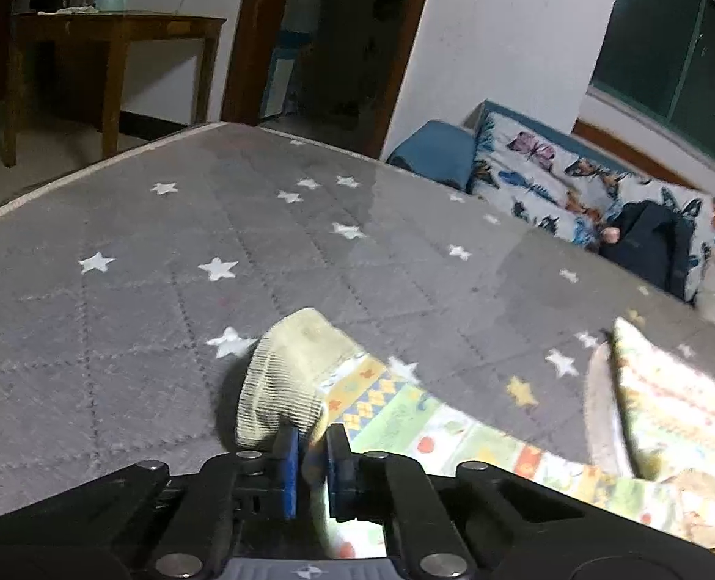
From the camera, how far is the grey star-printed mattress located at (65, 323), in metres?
around 0.19 metres
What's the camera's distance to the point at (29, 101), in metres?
around 2.51 metres
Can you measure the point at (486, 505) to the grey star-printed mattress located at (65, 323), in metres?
around 0.20 metres
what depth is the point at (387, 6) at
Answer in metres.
around 3.20 metres
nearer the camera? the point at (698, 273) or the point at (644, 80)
the point at (698, 273)
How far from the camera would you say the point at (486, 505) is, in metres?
around 0.08 metres
